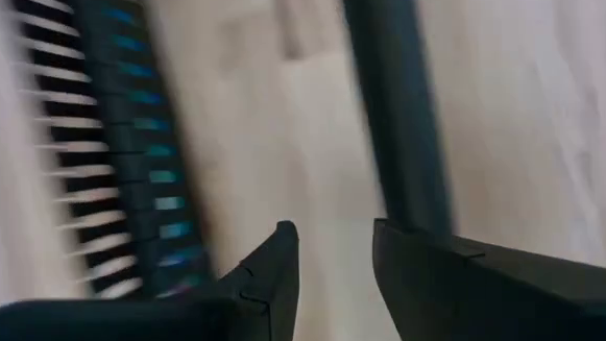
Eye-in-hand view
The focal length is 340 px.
1. The point at (577, 138) is less than 100 millimeters from camera, true? True or false?
false
2. What is the distance between the camera and the point at (291, 80)? (in mm) Tell me briefly.
185 millimeters from the camera.
3. For this image, determine the depth of the point at (328, 228). (in mm) Tell me briefly.
Roughly 186 millimeters.
